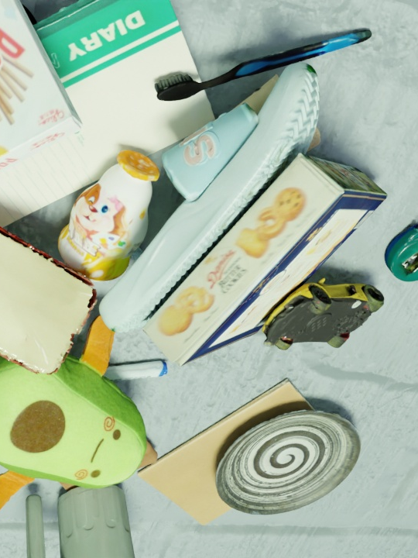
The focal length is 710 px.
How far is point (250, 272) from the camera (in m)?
0.559
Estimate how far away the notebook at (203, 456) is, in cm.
84.1
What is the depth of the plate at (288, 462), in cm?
83.5
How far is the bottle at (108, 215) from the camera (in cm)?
57.4
